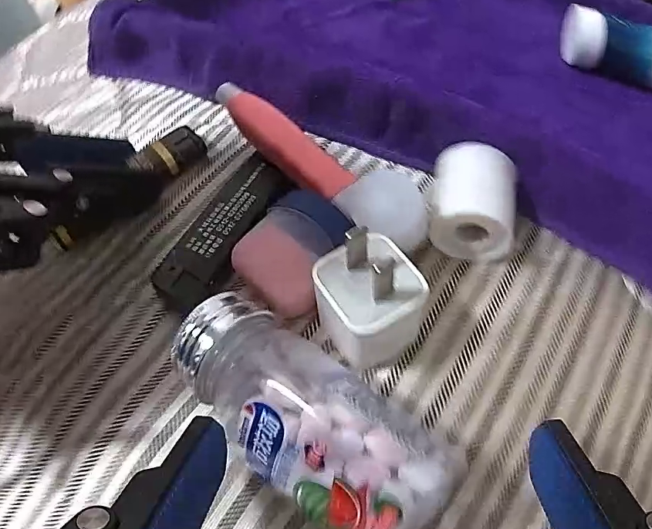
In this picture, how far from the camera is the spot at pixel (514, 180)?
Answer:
15.6 centimetres
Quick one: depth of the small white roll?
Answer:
14.4 centimetres
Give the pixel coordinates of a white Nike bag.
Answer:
No white Nike bag in view, so I can't say.
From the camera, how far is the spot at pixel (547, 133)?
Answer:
14.6 centimetres
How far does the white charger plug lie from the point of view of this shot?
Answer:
12.8 centimetres
